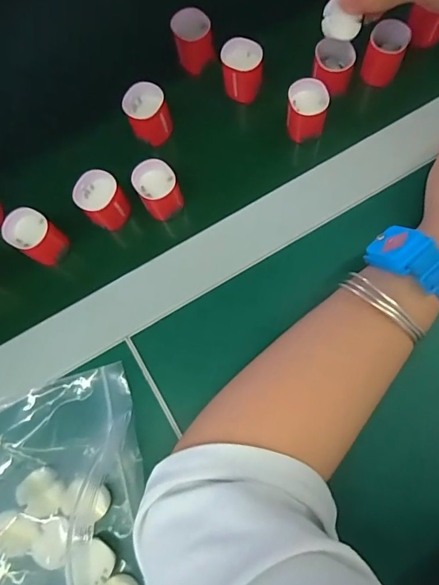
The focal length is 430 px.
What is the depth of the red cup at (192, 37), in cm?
33.9
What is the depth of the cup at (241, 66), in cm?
33.3
